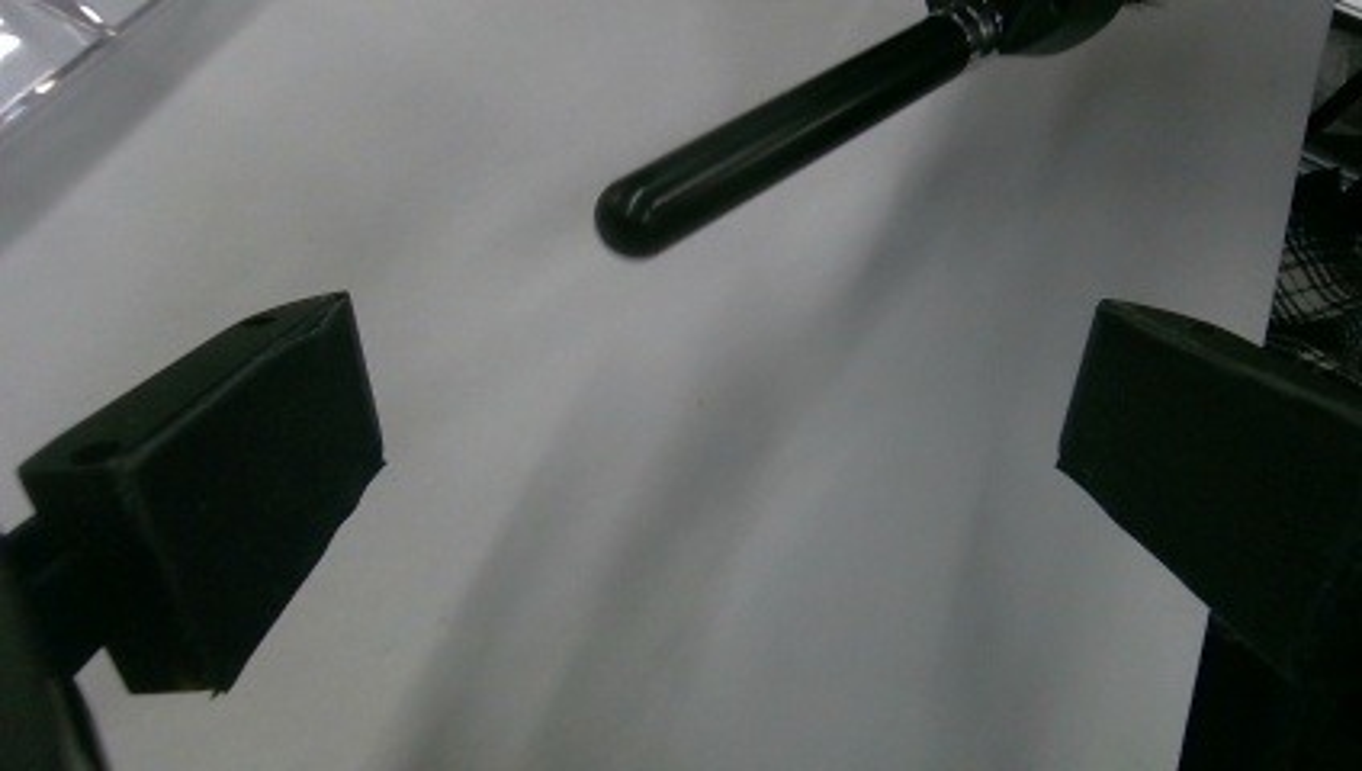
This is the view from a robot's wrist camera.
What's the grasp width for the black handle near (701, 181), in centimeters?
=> 1.0 centimeters
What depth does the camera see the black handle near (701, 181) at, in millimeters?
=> 100 millimeters
